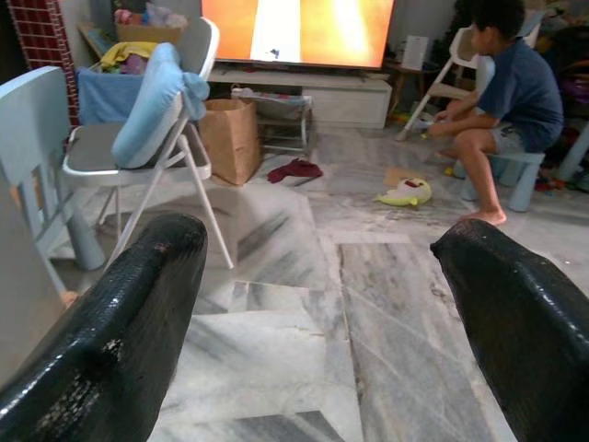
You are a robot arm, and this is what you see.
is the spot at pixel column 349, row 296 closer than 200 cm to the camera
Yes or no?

Yes.

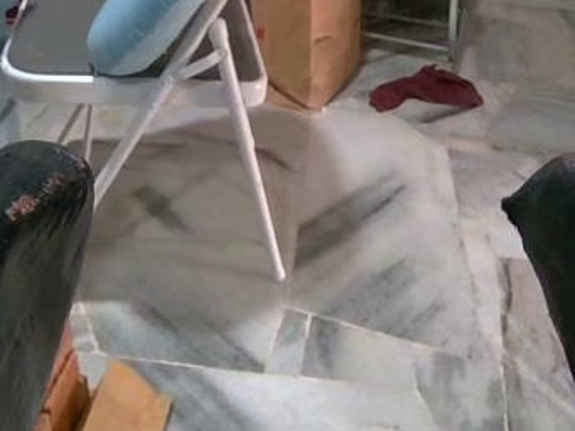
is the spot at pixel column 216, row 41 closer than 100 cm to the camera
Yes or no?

Yes.

